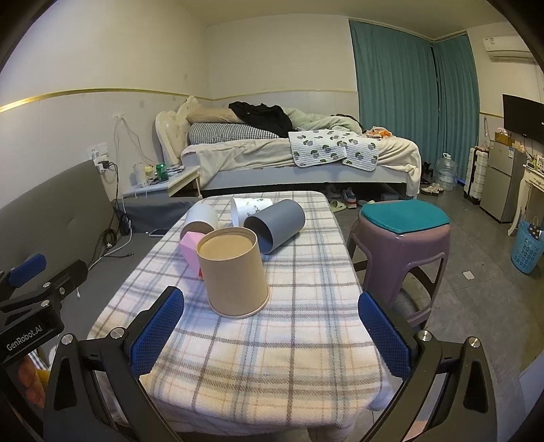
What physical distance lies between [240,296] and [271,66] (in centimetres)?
312.0

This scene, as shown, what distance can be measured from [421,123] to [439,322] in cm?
329.6

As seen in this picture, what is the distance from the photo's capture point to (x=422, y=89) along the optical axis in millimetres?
2169

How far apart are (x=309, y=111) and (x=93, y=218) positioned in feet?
9.18

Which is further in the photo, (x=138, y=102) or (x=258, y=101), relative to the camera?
(x=258, y=101)

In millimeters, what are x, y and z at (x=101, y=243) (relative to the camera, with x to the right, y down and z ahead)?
(-806, 70, 751)

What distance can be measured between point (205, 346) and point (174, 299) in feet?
0.51

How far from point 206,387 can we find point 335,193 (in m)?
1.74

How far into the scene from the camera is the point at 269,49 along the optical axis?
2.16 m

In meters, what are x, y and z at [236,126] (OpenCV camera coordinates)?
(-0.297, -0.865, 1.628)

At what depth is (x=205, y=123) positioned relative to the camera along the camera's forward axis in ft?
5.53

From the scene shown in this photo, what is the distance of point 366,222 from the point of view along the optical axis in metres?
0.55

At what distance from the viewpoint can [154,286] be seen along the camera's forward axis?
301mm

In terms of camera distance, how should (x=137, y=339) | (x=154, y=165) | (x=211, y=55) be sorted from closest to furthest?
(x=137, y=339), (x=154, y=165), (x=211, y=55)

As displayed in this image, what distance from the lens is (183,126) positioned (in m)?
1.62

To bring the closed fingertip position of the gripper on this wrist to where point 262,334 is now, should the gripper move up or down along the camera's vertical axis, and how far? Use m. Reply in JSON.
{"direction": "down", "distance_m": 0.087}

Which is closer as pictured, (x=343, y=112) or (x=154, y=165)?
(x=154, y=165)

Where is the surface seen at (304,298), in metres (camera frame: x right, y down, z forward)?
(0.044, 0.093, 0.267)

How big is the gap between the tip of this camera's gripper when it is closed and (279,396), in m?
0.12

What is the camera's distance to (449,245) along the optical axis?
0.49 metres

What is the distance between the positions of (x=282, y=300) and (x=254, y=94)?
9.814 feet

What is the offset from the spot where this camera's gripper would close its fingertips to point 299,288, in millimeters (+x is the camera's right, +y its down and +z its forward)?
(38, 48, 156)

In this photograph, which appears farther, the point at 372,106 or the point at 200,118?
the point at 372,106

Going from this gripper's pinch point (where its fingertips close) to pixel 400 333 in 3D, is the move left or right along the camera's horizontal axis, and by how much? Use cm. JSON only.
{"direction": "right", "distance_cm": 5.0}

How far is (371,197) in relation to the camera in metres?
1.76

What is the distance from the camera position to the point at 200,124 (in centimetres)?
167.9

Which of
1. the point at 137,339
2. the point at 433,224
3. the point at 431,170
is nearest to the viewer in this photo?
the point at 137,339
